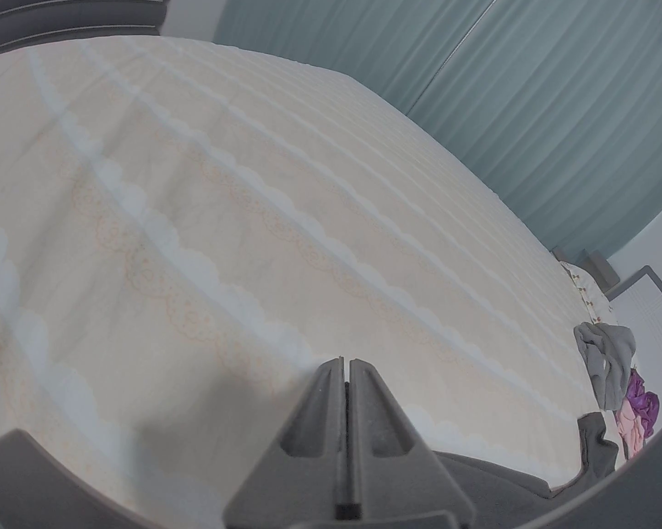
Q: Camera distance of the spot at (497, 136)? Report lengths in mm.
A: about 1007 mm
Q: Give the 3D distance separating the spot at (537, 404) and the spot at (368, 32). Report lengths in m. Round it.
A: about 1.65 m
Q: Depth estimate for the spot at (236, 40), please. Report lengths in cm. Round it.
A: about 125 cm
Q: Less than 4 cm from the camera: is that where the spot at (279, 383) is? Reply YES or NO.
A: NO
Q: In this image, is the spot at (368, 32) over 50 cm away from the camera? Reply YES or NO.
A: YES
